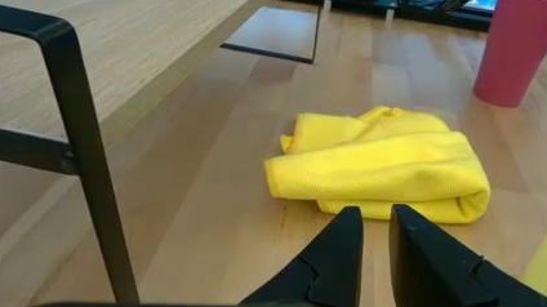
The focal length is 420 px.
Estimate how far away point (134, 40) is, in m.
0.178
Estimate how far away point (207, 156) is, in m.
0.356
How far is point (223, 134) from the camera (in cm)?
38.4
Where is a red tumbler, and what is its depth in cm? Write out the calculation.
Position in the image: (533, 5)
Opposite edges: (489, 35), (545, 53)
Apparent span = √((545 − 489)² + (53 − 35)²) = 59 px
Actual span ≈ 6.5 cm
Distance = focal length × actual span ÷ apparent span = 420 × 6.5 ÷ 59 = 46.3 cm
